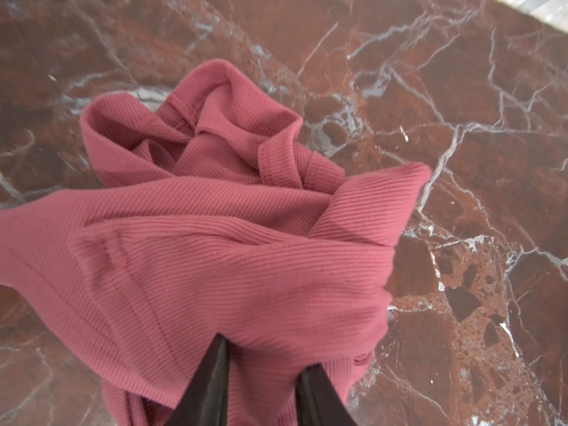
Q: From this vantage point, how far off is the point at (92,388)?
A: 4.8 in
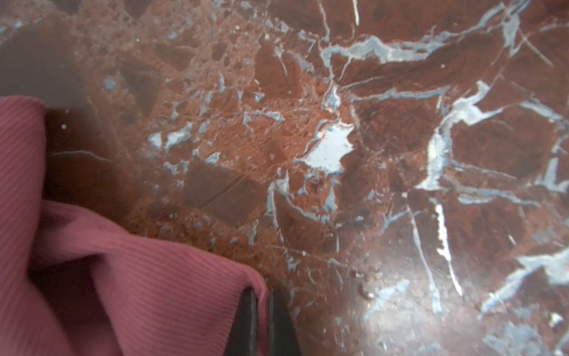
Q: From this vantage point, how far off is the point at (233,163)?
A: 3.9 in
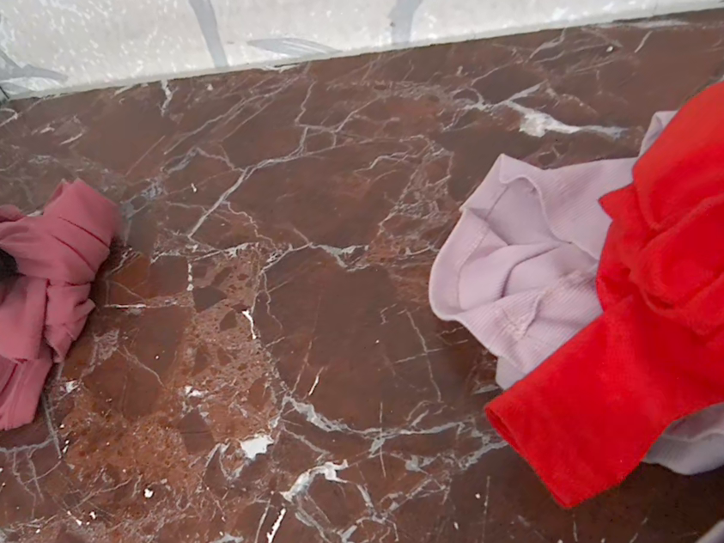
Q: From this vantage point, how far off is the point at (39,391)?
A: 16.1 in
